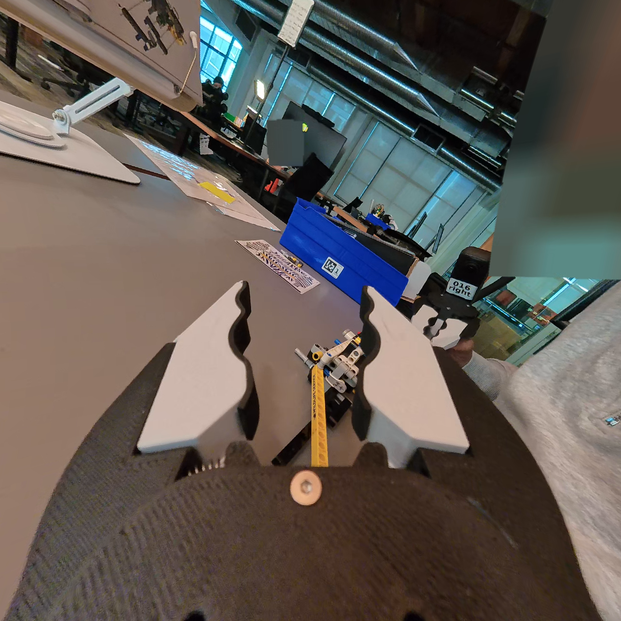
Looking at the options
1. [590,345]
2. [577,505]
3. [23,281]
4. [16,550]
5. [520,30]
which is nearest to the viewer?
[16,550]

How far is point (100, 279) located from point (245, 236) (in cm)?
30.5

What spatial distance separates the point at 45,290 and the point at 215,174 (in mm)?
724

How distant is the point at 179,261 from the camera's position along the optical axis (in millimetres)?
294

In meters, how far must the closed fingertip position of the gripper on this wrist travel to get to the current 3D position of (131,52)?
0.339

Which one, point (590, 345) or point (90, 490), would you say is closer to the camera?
point (90, 490)

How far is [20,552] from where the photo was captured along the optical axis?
3.54 inches

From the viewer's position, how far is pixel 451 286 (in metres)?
0.411

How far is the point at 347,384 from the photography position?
0.795ft

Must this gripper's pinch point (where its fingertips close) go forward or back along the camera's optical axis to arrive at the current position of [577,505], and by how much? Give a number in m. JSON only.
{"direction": "forward", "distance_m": 0.042}

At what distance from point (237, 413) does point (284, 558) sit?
3.3cm

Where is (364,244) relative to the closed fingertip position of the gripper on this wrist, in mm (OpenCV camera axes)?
(116, -128, 407)

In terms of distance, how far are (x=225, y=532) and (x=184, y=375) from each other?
4.5cm

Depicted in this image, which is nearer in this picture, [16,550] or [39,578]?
[39,578]

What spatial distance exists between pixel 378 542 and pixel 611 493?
270mm

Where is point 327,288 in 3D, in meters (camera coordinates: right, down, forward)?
(0.034, -0.043, 0.517)

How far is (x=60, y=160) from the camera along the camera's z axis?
1.021 feet

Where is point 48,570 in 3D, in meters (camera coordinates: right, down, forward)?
(-0.043, 0.043, 0.043)

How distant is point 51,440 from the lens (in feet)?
0.383

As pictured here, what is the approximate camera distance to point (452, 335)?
13.27 inches

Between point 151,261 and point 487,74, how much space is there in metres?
4.904

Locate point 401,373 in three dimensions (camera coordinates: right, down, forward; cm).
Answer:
(2.8, 1.9, 8.0)

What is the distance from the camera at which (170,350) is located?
0.088 m

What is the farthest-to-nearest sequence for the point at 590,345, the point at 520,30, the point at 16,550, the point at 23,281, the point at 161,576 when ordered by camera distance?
the point at 520,30 → the point at 590,345 → the point at 23,281 → the point at 16,550 → the point at 161,576

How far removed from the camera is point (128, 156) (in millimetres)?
471

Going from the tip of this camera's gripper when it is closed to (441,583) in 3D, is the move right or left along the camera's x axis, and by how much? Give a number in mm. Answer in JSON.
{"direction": "right", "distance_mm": 20}

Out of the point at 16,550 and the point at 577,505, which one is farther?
the point at 577,505
